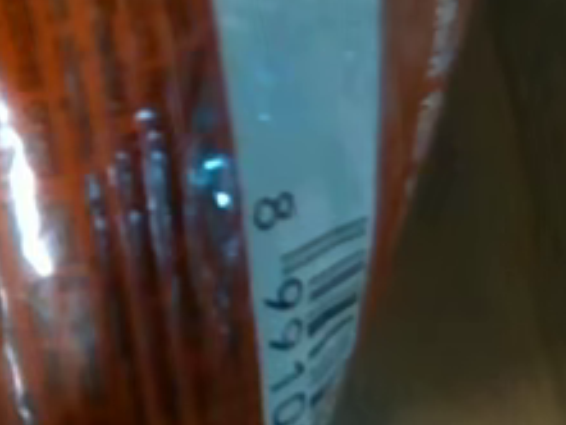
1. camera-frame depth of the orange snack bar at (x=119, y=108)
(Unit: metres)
roughly 0.055 metres
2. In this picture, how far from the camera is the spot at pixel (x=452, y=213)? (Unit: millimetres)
roughly 90 millimetres
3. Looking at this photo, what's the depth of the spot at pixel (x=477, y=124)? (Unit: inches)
roughly 3.3 inches
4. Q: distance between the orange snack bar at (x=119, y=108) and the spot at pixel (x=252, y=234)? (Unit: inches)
roughly 0.5 inches
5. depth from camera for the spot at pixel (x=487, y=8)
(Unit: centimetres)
roughly 7.6 centimetres
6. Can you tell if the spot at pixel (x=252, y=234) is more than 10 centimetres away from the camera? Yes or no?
no
